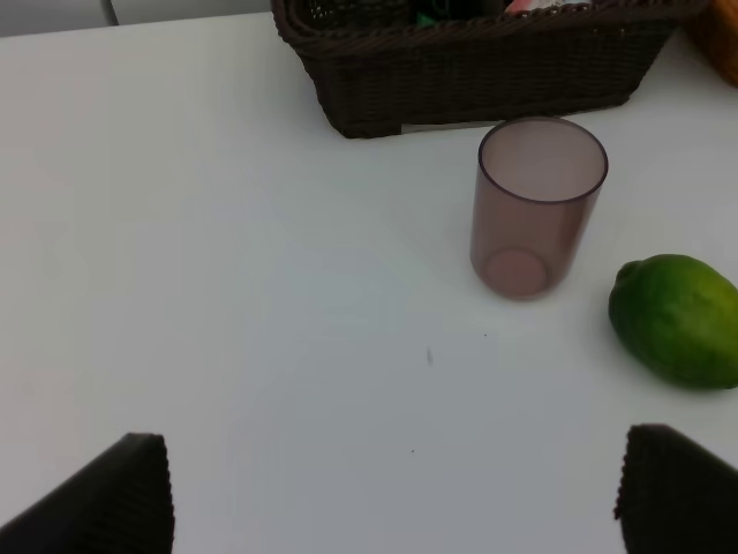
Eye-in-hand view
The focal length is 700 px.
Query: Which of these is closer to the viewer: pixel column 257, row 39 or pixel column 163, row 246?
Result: Pixel column 163, row 246.
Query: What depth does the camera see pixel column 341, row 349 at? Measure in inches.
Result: Approx. 16.8 in.
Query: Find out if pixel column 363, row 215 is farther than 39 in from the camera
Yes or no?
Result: No.
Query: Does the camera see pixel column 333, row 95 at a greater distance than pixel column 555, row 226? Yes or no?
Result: Yes.
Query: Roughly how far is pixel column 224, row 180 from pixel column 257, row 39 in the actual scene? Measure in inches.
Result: Approx. 6.8 in.
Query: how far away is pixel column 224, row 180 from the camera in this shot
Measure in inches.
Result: Approx. 20.2 in.
